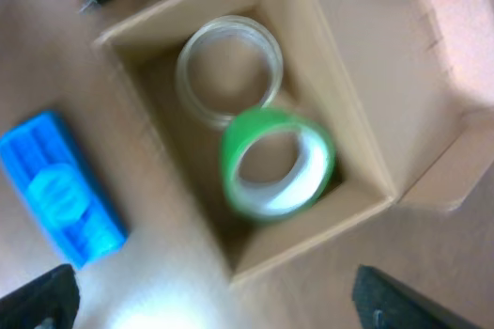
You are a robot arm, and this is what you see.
From end to end, how long is the blue packet? [centimeters] -> 14.3cm
Teleop here, how wide is the blue packet so I can set the jaws? [centimeters] -> 6.2cm
Of the two, the box and the blue packet, which one is farther back? -> the blue packet
How far does the green tape roll lie from the point of view of this shot? [centimeters] -> 27.7cm
